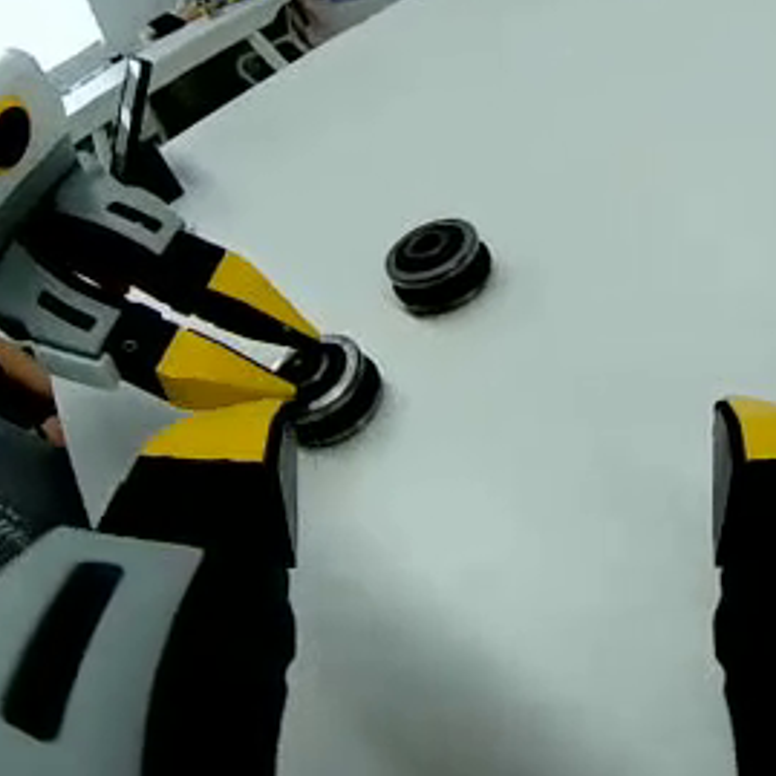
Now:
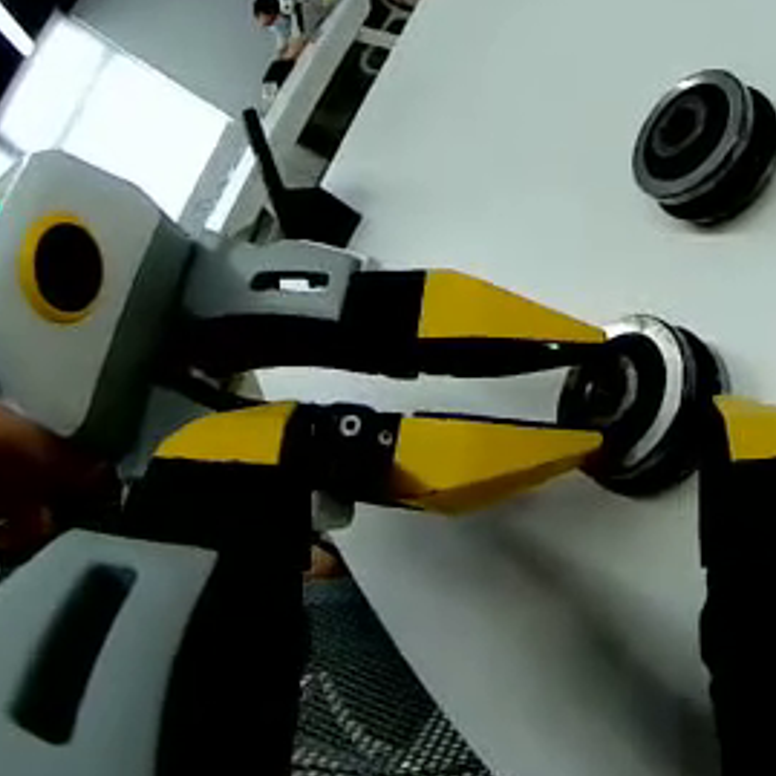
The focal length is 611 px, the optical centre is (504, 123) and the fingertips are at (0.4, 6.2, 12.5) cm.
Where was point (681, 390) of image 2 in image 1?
[348, 385]
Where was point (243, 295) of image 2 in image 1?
[100, 211]
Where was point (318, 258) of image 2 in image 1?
[158, 210]
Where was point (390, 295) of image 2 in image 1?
[198, 255]
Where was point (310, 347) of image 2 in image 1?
[131, 263]
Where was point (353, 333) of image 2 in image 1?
[163, 267]
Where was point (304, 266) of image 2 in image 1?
[147, 211]
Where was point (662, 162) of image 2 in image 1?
[404, 259]
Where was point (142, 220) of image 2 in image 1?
[56, 129]
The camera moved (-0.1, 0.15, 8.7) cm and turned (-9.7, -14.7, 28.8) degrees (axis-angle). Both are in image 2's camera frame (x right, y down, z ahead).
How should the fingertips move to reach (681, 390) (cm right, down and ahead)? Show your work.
In image 1: (348, 385)
Lens distortion: too large to triangulate
Estimated depth ≈ 11.8 cm
Right of the camera ≈ 3.8 cm
Down from the camera ≈ 5.7 cm
Offset = (right, down, depth) − fingertips = (3.8, 5.7, 11.8) − (0.4, 6.2, 12.5) = (3.4, -0.5, -0.7) cm
Between the fingers? maybe
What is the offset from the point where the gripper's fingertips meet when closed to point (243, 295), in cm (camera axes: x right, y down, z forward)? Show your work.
In image 1: (100, 211)
Lens distortion: too large to triangulate
Estimated depth ≈ 15.8 cm
Right of the camera ≈ -7.4 cm
Down from the camera ≈ 4.9 cm
Offset = (right, down, depth) − fingertips = (-7.4, 4.9, 15.8) − (0.4, 6.2, 12.5) = (-7.8, -1.3, 3.3) cm
Between the fingers? no
